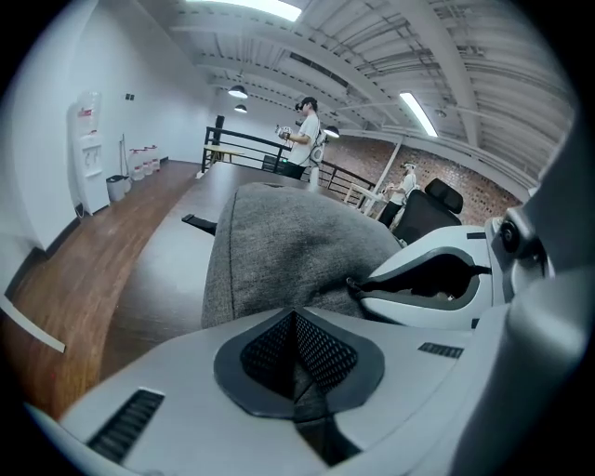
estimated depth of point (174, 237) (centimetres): 21
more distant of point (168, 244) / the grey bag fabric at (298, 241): point (168, 244)
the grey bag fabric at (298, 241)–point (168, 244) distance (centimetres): 22
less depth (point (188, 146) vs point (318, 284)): point (318, 284)
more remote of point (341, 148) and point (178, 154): point (341, 148)
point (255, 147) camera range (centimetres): 342
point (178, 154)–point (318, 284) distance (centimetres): 448
